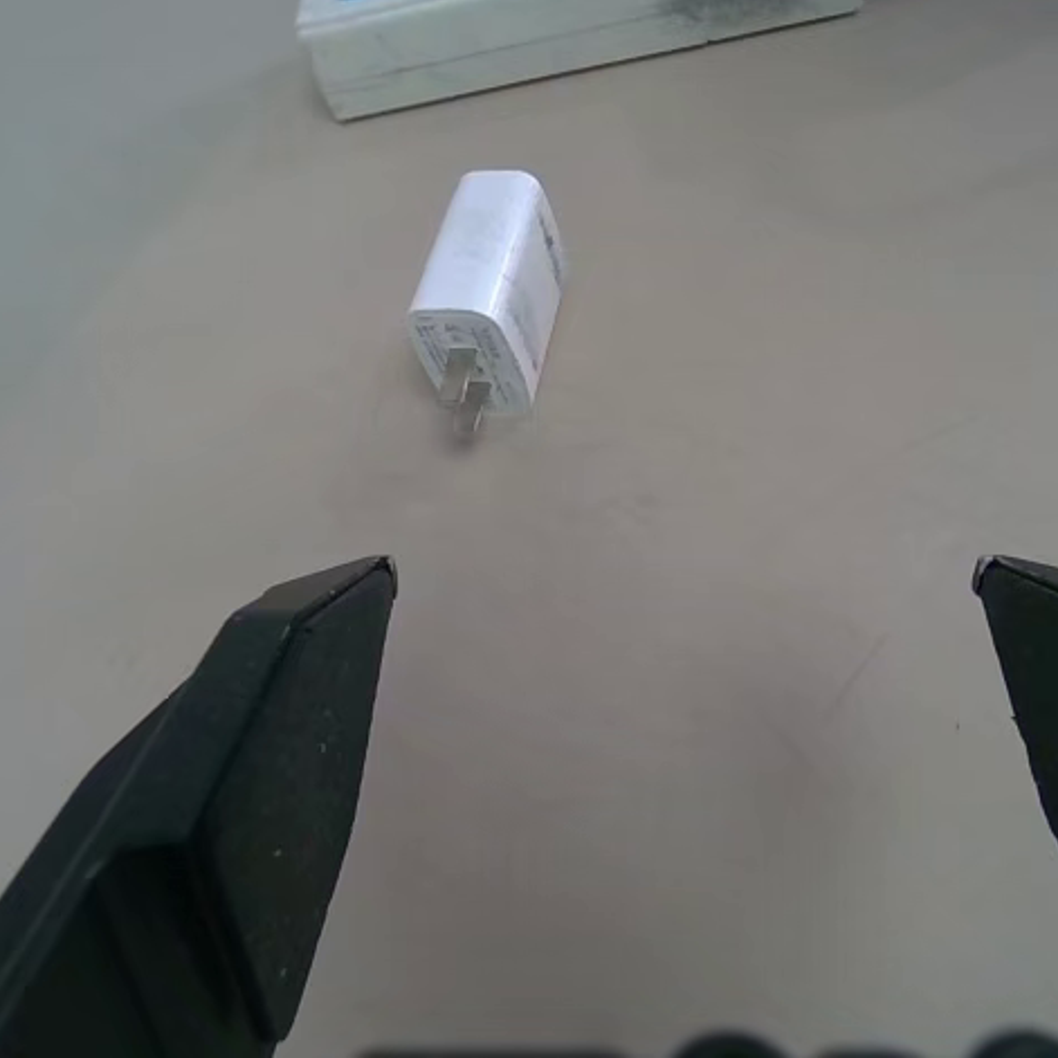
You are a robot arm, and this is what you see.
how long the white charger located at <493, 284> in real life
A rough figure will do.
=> about 58mm
